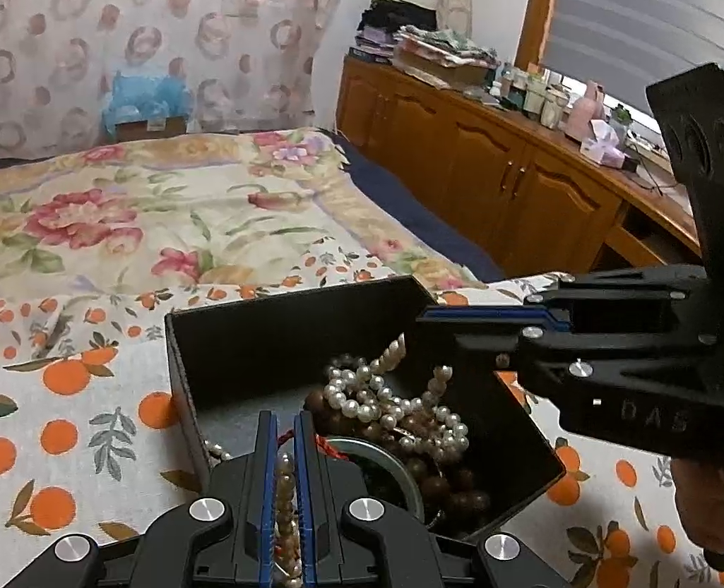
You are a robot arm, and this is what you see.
Check whether the distance from the camera to the flowered bedspread at (116, 217) exceeds 1 m.
No.
Check whether the distance from the camera to the black box at (287, 332) exceeds 0.1 m.
Yes.
Check whether the distance from the camera to the spot at pixel (587, 256) exceeds 0.52 m.
Yes.
Check whether the distance from the camera to the spot at pixel (15, 233) exceeds 0.35 m.
Yes.
